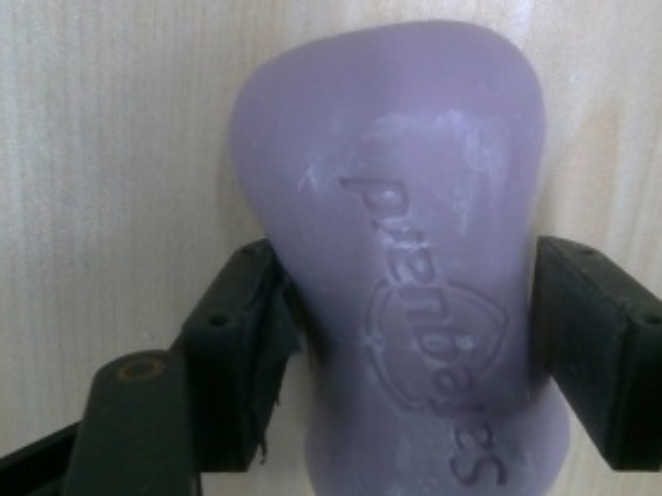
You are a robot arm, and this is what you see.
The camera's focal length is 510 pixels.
[request] Could you check if the point at (495, 232) is closer to the camera than 10 cm? Format: JSON
[reply] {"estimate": true}
[request] Depth to the point at (516, 206), please. Give it in centimetres. Format: JSON
[reply] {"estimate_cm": 7.4}
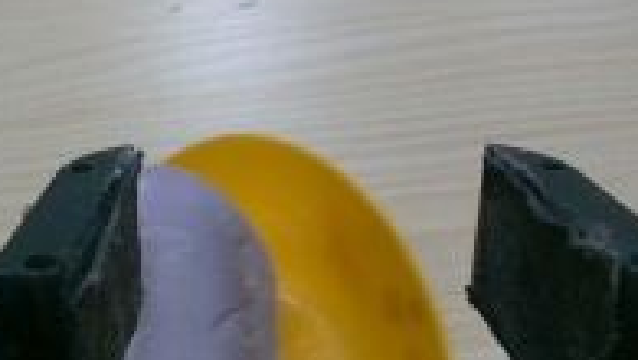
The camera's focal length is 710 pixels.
[request] Could you check if the point at (175, 34) is closer to the camera than 70 cm? Format: JSON
[reply] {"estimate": true}
[request] Depth to the yellow perforated dish near (361, 358), please. Give it in centimetres. Format: JSON
[reply] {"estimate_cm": 16.8}
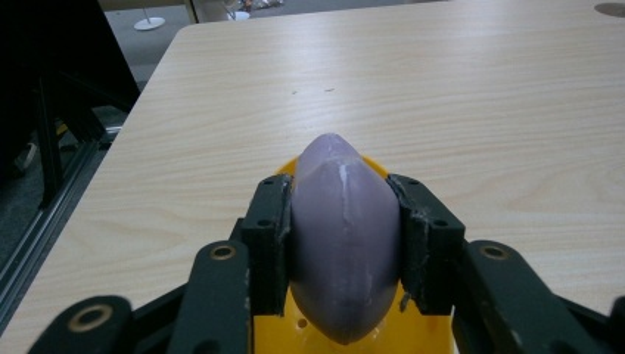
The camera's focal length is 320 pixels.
[request] Could you check if the yellow dish near (422, 334) is closer to the camera than 20 cm? Format: JSON
[reply] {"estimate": true}
[request] Depth to the point at (239, 263), please. Give it in centimetres. Format: JSON
[reply] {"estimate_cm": 6.6}
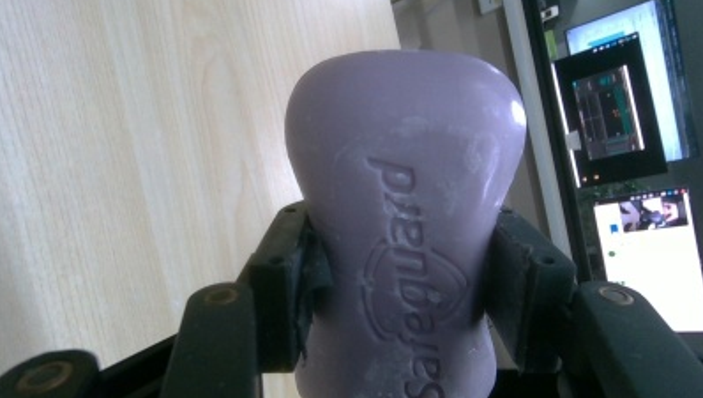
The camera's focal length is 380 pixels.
[request] Could you check if the purple soap bar near (407, 248) is closer to the camera than 20 cm? Format: JSON
[reply] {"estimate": true}
[request] Depth to the point at (645, 315), please. Give it in centimetres. Format: JSON
[reply] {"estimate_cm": 6.0}
